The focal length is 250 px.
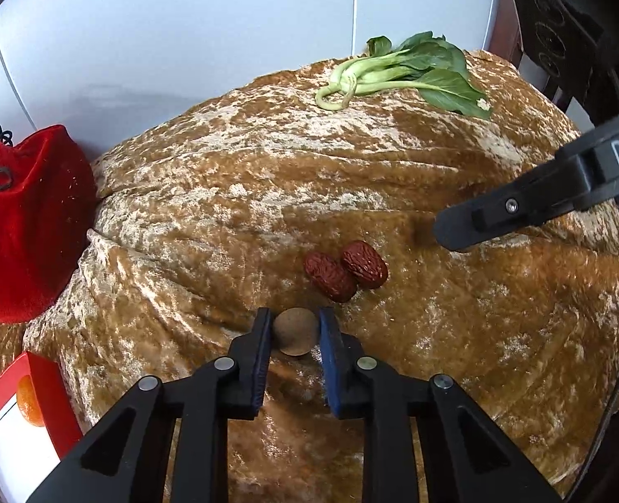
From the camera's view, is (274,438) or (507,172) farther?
(507,172)

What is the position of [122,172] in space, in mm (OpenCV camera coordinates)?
(-156, -66, 165)

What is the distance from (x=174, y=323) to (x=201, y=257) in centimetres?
4.0

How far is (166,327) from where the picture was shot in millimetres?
113

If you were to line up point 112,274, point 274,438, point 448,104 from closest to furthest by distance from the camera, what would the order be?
1. point 274,438
2. point 112,274
3. point 448,104

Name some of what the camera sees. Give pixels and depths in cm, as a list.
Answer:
- cloth [451,308]: 12.7 cm
- longan [295,336]: 10.7 cm

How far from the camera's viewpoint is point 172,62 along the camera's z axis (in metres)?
0.174

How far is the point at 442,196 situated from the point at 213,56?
0.256 meters

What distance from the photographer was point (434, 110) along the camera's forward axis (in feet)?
0.709

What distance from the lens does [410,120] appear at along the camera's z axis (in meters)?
0.202

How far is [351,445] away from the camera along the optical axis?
8.7 centimetres

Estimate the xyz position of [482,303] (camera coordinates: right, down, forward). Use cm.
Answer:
(10.5, 3.1, 12.6)

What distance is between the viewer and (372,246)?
0.466 ft

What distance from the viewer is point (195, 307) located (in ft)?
0.370

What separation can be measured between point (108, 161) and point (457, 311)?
1.012ft

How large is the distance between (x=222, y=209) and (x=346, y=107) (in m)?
0.157

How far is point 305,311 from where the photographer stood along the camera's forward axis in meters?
0.114

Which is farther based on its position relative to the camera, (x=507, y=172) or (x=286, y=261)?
(x=507, y=172)
